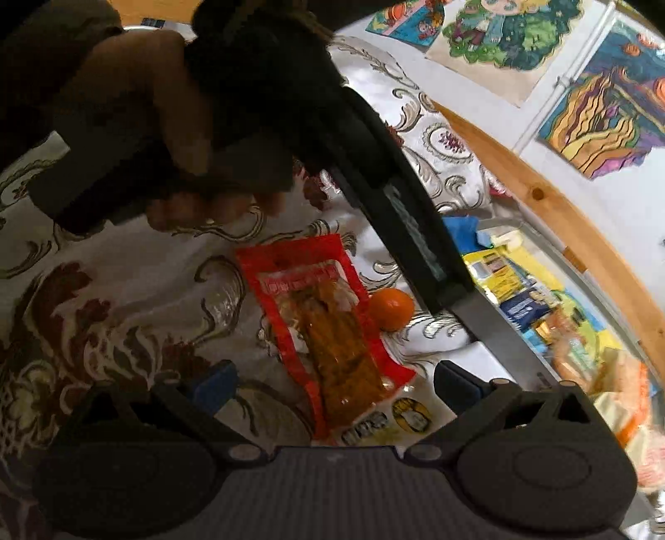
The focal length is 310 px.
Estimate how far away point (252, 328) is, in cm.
18.4
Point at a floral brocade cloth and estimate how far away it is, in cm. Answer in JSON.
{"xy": [130, 304], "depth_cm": 15.6}
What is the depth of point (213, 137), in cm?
9.3
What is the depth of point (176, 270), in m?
0.185
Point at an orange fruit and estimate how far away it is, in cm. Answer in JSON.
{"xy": [391, 306], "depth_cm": 23.0}
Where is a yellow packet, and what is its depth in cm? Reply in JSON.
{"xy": [490, 271], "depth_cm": 24.9}
